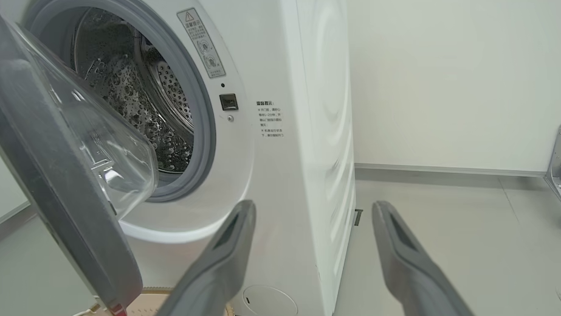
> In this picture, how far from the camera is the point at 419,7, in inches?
Approximately 31.1 inches
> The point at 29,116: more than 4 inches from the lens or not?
Yes
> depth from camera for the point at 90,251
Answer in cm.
Approximately 24.1 centimeters
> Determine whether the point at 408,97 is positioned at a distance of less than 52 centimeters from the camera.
No
